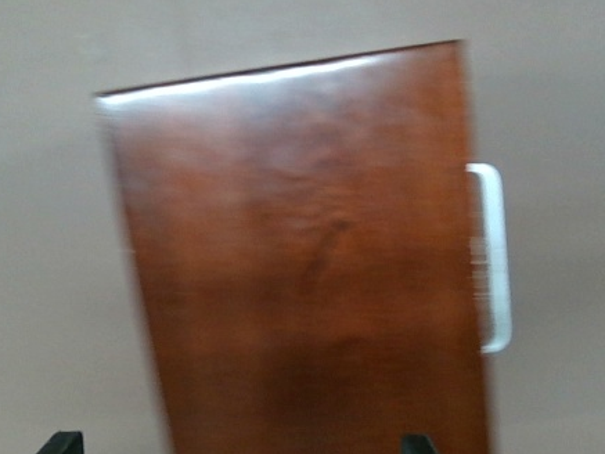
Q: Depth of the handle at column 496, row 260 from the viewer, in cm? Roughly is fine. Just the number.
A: 62
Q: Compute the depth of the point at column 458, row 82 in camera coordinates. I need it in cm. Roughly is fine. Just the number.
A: 38
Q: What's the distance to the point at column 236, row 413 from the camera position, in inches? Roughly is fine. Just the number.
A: 16
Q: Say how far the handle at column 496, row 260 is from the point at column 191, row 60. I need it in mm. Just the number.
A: 404
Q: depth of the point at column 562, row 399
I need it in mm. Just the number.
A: 650
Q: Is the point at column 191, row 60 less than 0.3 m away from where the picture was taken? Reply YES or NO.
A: NO.
